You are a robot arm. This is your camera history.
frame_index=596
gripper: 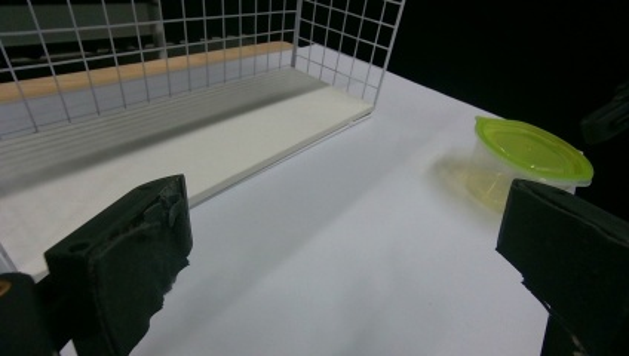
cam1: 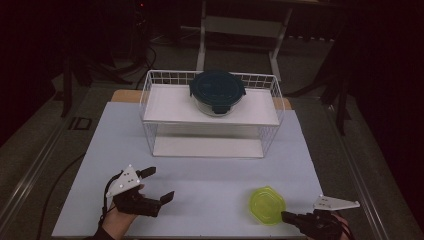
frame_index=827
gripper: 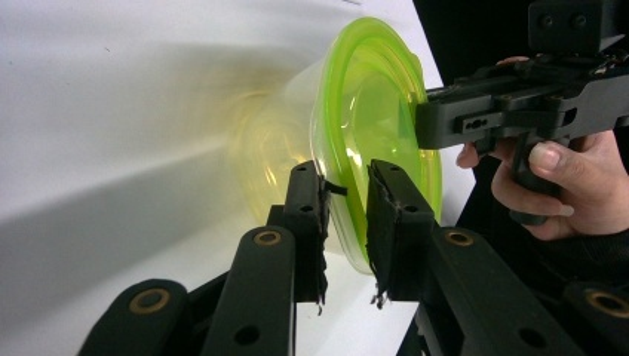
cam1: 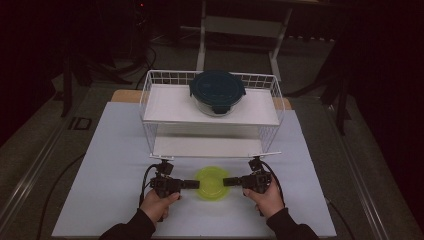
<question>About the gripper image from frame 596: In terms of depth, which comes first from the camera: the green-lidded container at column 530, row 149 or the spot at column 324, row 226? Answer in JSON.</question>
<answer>{"result": "spot at column 324, row 226"}</answer>
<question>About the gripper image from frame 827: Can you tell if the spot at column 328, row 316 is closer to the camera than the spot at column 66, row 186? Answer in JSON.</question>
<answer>{"result": false}</answer>
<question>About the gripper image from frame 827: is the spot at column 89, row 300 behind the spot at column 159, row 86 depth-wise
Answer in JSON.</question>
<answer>{"result": false}</answer>
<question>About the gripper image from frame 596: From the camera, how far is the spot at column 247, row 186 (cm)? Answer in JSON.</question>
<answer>{"result_cm": 29.0}</answer>
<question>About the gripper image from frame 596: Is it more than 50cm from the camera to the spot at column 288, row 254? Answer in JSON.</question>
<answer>{"result": false}</answer>
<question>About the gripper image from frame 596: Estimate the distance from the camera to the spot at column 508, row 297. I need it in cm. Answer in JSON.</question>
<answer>{"result_cm": 23.8}</answer>
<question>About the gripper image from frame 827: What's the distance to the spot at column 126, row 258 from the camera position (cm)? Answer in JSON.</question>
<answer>{"result_cm": 10.4}</answer>
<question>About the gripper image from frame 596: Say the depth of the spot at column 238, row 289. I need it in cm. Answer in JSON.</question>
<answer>{"result_cm": 20.8}</answer>
